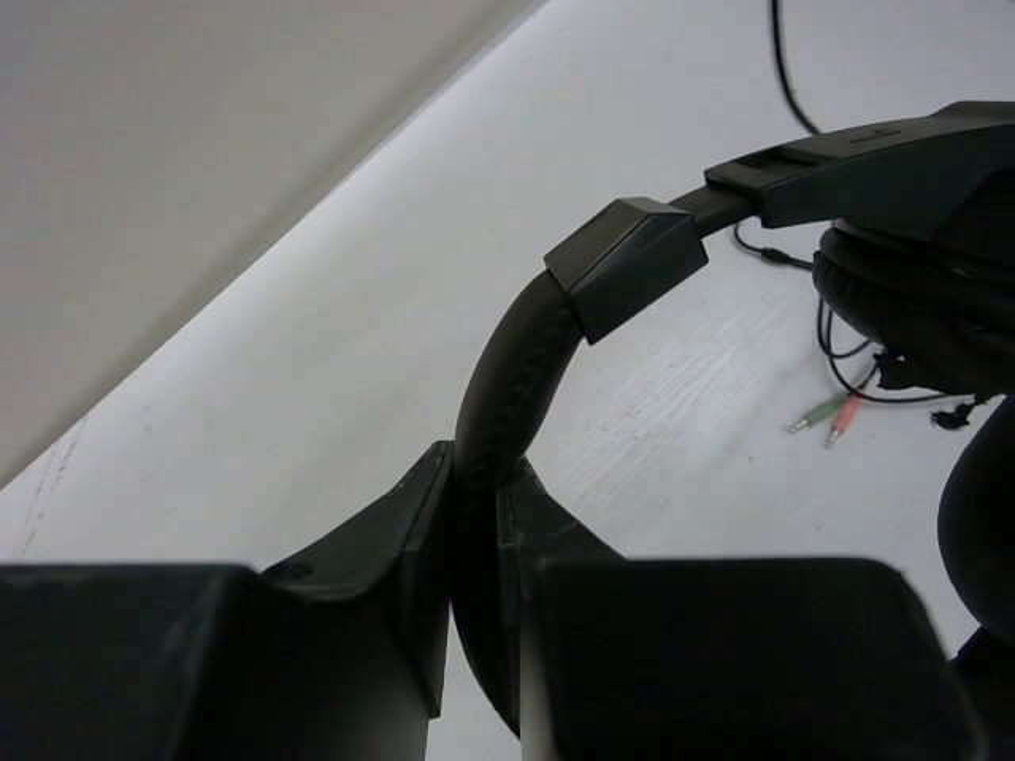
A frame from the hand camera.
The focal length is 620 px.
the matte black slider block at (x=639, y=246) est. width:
2.3 cm
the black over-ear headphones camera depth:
10.9 cm
